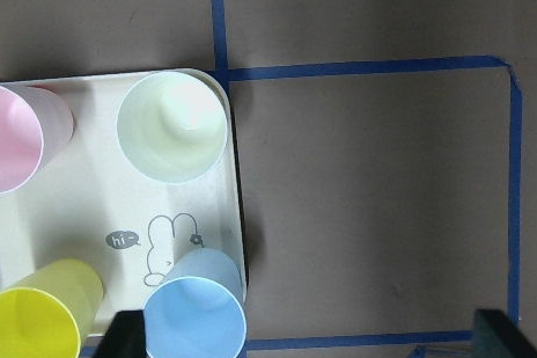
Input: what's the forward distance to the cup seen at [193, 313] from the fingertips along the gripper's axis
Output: 27.7 cm.
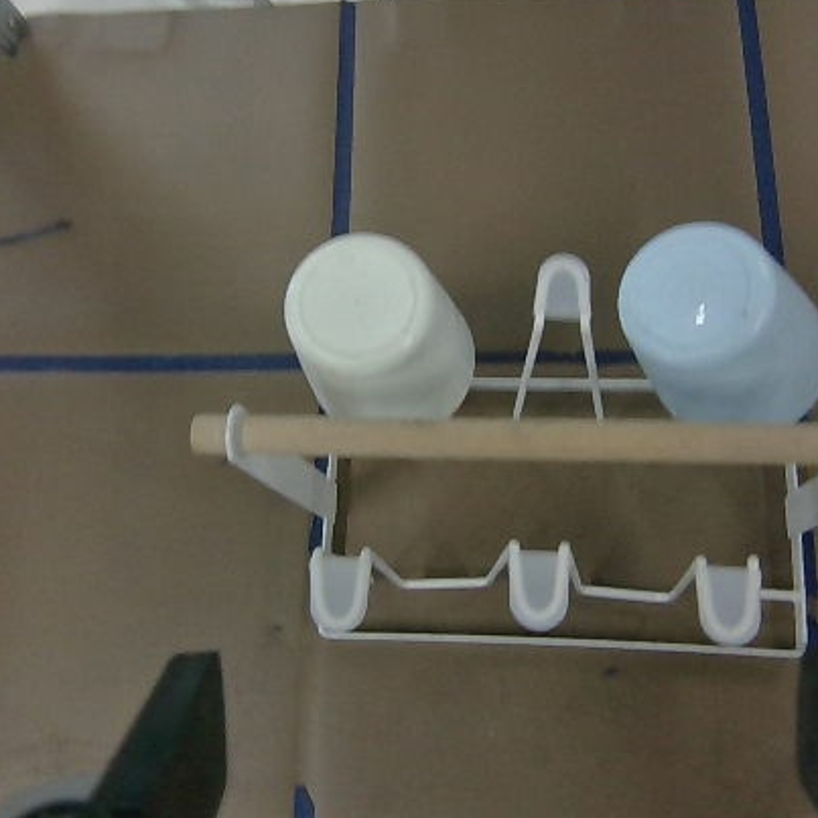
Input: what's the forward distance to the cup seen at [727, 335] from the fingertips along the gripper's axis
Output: 17.7 cm.
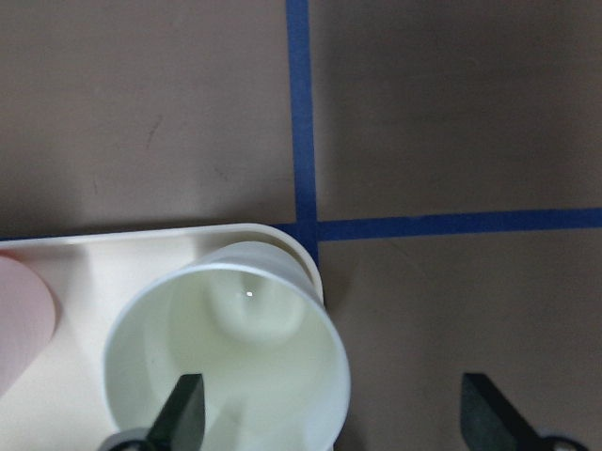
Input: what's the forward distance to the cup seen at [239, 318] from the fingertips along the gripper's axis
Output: 5.8 cm.
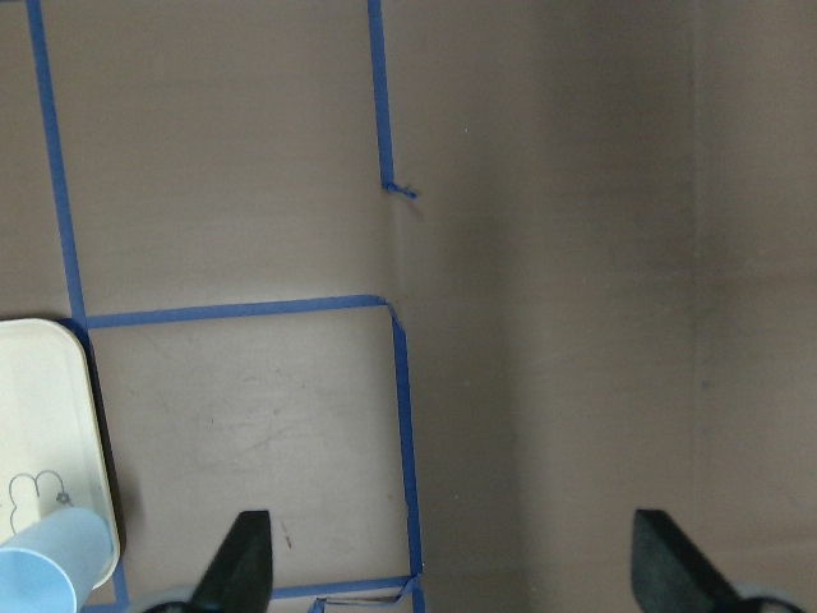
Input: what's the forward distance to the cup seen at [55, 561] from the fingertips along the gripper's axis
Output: 21.4 cm.
